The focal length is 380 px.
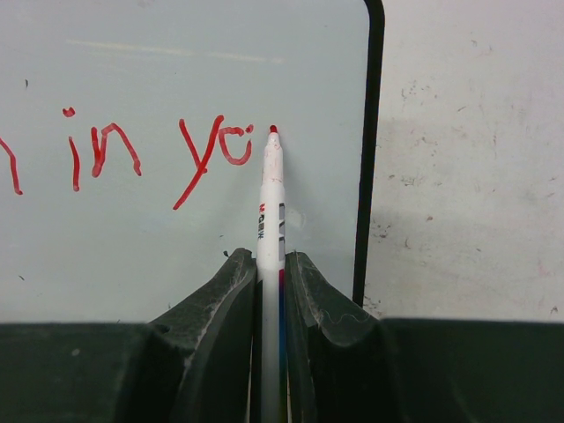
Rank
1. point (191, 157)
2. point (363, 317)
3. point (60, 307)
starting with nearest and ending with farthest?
1. point (363, 317)
2. point (191, 157)
3. point (60, 307)

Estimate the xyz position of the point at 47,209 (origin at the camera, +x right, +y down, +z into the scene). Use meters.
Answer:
(-0.126, -0.001, 0.202)

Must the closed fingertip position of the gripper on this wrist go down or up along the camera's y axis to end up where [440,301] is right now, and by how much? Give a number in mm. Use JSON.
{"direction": "down", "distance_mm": 48}

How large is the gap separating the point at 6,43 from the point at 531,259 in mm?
353

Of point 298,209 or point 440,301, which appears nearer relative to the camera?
point 298,209

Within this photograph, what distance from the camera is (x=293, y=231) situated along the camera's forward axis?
0.636 ft

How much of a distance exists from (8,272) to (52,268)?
0.029 m

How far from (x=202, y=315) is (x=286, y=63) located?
0.117 metres

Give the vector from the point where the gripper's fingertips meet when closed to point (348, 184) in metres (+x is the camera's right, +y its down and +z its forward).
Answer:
(0.036, -0.031, 0.030)

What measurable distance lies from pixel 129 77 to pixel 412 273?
0.230m

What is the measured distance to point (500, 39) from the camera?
0.373 metres

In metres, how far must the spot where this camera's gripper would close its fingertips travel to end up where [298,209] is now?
0.045

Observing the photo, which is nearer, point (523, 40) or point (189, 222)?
point (189, 222)

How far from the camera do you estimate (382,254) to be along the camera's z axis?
0.966ft

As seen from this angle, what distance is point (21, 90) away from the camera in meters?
0.177

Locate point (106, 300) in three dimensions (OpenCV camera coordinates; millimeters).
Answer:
(-106, 53, 227)

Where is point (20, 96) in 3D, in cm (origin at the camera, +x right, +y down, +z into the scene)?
(-12.4, -5.5, 17.8)

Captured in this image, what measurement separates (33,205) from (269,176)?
139mm

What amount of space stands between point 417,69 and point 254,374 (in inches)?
13.39

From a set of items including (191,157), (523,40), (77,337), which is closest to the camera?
(77,337)

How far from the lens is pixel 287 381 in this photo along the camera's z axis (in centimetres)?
10.9

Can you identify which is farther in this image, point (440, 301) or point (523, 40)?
point (523, 40)

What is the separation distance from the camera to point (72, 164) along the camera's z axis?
0.624 ft

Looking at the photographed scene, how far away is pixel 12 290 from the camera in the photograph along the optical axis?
0.750 ft

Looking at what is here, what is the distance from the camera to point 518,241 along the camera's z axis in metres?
0.294

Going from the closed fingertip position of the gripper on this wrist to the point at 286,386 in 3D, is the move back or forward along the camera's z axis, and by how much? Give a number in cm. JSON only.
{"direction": "back", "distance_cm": 4.1}

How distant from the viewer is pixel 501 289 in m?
0.280
